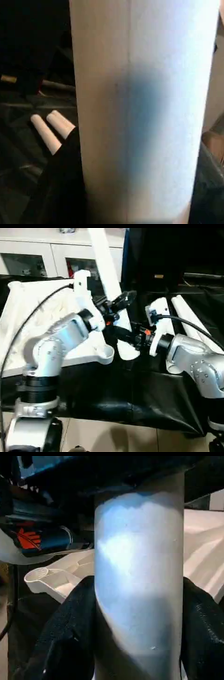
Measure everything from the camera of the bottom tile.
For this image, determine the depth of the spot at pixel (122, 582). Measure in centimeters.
8.1 cm.

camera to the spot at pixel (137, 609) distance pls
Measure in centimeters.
7.9 cm.

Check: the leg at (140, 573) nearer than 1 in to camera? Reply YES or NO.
NO.

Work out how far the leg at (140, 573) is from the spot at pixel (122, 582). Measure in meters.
0.009 m.

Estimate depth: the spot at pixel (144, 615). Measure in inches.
3.1 in.

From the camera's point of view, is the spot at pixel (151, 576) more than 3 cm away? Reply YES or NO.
YES.

